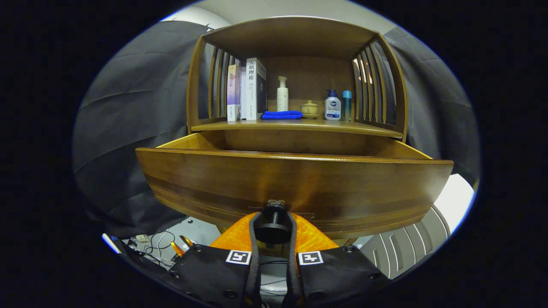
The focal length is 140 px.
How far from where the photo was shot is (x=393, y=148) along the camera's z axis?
0.764ft

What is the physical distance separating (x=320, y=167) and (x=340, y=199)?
0.05 meters

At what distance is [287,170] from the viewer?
0.13m

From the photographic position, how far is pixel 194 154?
0.476 ft

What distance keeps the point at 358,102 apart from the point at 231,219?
631 mm

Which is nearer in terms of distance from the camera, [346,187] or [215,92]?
[346,187]

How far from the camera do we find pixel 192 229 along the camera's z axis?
2.544 feet

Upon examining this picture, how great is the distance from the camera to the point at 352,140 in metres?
0.38

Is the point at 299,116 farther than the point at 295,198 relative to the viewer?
Yes

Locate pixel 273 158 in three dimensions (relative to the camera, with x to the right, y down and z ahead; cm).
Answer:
(-0.4, -0.1, 13.1)

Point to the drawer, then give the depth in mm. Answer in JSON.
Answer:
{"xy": [295, 179], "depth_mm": 136}

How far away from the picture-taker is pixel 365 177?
0.412 ft

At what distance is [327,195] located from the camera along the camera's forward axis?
0.14 m

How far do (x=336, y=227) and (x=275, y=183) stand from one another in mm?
109

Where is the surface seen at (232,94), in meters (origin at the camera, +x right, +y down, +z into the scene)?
(-0.148, -0.248, 0.400)

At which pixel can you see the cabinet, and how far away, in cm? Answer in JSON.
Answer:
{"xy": [295, 77], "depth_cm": 51.3}

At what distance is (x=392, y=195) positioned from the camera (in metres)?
0.13

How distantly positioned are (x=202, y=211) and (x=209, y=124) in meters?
0.27

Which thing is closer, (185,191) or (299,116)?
(185,191)
